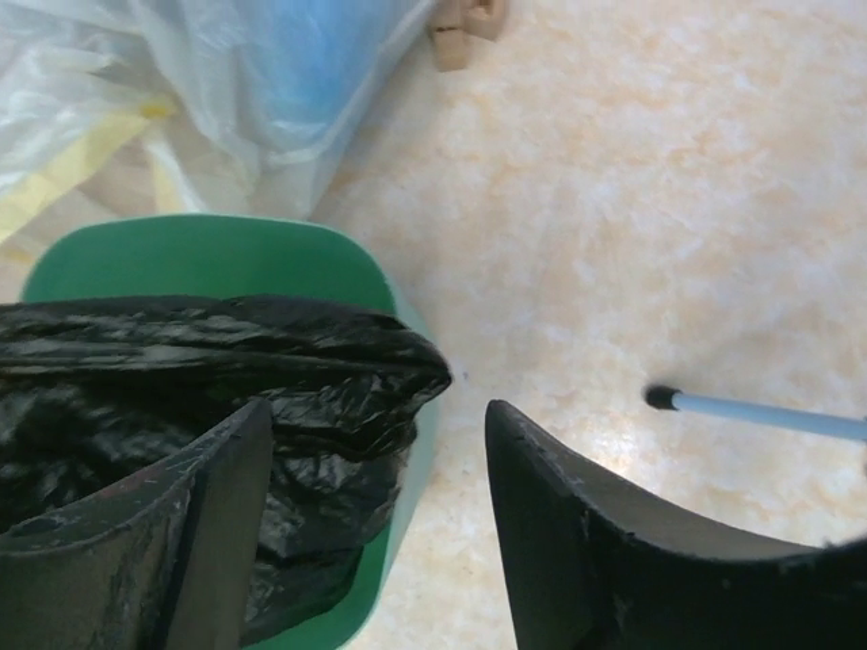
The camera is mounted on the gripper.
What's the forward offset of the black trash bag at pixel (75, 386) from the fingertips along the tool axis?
3.4 cm ahead.
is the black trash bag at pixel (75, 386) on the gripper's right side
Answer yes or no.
no
